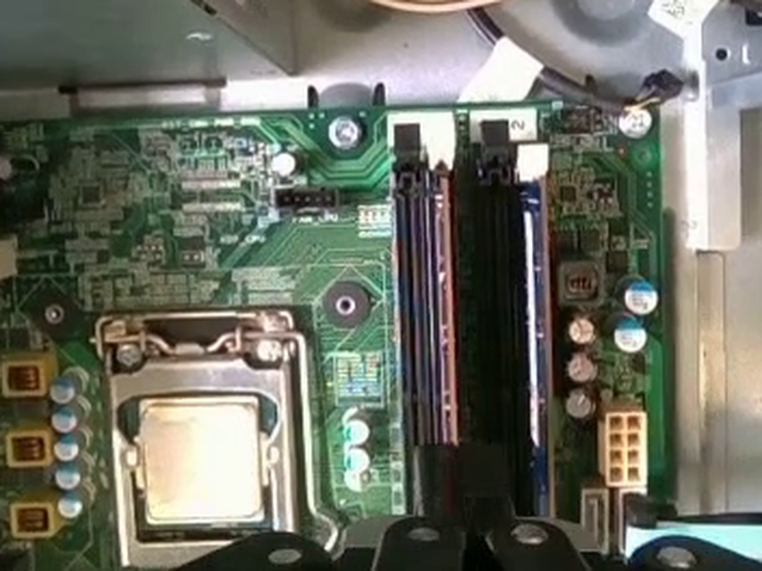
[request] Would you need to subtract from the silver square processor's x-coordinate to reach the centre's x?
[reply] no
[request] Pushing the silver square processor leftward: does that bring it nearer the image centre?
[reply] no
